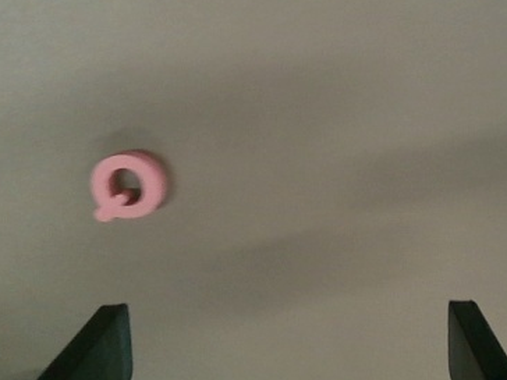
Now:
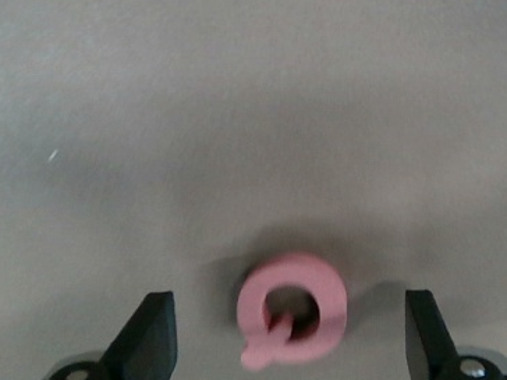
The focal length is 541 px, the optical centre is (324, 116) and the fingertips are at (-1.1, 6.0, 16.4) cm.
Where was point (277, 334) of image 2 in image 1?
[118, 200]
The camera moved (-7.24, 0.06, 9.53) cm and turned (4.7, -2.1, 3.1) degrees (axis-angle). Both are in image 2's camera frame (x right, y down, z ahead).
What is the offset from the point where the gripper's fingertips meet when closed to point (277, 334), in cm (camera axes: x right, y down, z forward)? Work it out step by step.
In image 1: (118, 200)
Lens distortion: small
With the camera's turn undone = (118, 200) rotated by (-4.7, 2.1, -3.1) degrees = (143, 255)
Disparity in x = 143 − 277 = -134 px
Pixels from centre = 143 − 324 = -181 px
Depth = (focal length × move right − pixels from centre × move ahead) / disparity = (541 × (-7.24) − (-181) × 9.53) / (-134) = (-3916.84 − (-1724.93)) / (-134) = -2191.91 / (-134) = 16.4 cm
Right of the camera = (x − centre x) × depth / focal length = (277 − 324) × 16.4 / 541 = -1.4 cm
Down from the camera = (y − centre y) × depth / focal length = (334 − 116) × 16.4 / 541 = 6.6 cm
From the fingertips = (right, down, depth) − fingertips = (-1.4, 6.6, 16.4) − (-1.1, 6.0, 16.4) = (-0.3, 0.6, 0.0) cm
Is that point where the fingertips would close? yes
